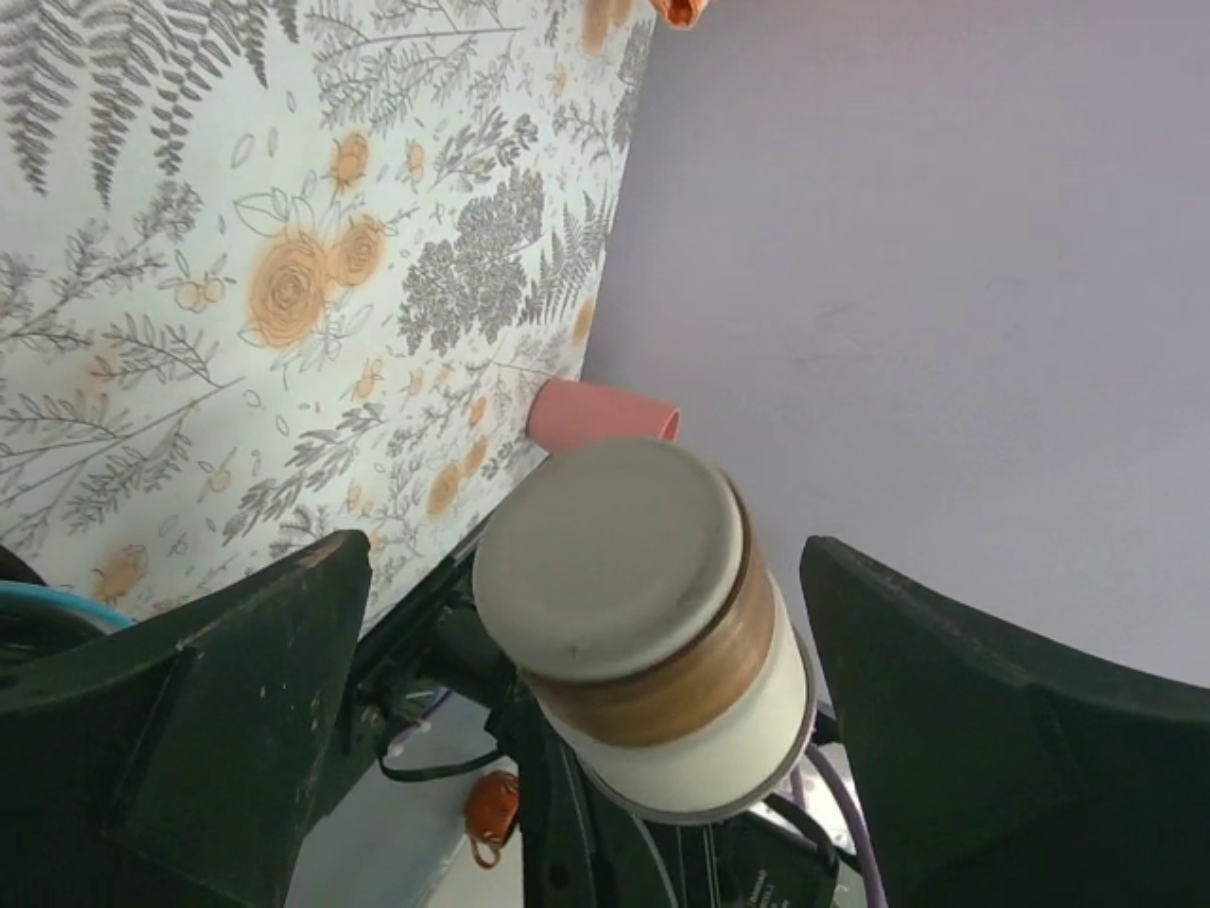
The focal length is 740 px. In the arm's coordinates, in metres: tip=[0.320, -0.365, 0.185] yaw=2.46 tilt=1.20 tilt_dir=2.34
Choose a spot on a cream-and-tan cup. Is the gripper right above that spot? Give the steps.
Cream-and-tan cup: at (632, 600)
Going straight down, the gripper lands: left of the picture
Offset right in the picture ≈ -0.002 m
Offset up in the picture ≈ -0.010 m
Picture right, in the arm's axes = (cos(yaw), sin(yaw)) = (cos(2.46), sin(2.46)) = (-0.777, 0.630)
Picture up, in the arm's axes = (-sin(yaw), cos(yaw)) = (-0.630, -0.777)
Move = offset right × picture right + offset up × picture up = -0.002 × (-0.777, 0.630) + (-0.010) × (-0.630, -0.777) = (0.008, 0.007) m
New position = tip + move = (0.320, -0.365) + (0.008, 0.007) = (0.328, -0.358) m
Distance to move = √(0.008² + 0.007²) = 0.011 m
Lined up (within 0.02 m)? 0.011 < 0.02, so yes
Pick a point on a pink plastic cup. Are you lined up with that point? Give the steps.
Pink plastic cup: at (573, 415)
Going straight down, the gripper lands: left of the picture
Offset right in the picture ≈ 0.254 m
Offset up in the picture ≈ -0.324 m
Picture right, in the arm's axes = (cos(yaw), sin(yaw)) = (cos(2.46), sin(2.46)) = (-0.777, 0.630)
Picture up, in the arm's axes = (-sin(yaw), cos(yaw)) = (-0.630, -0.777)
Move = offset right × picture right + offset up × picture up = 0.254 × (-0.777, 0.630) + (-0.324) × (-0.630, -0.777) = (0.007, 0.412) m
New position = tip + move = (0.320, -0.365) + (0.007, 0.412) = (0.327, 0.047) m
Distance to move = √(0.007² + 0.412²) = 0.412 m
Lined up (within 0.02 m)? 0.412 ≥ 0.02, so no
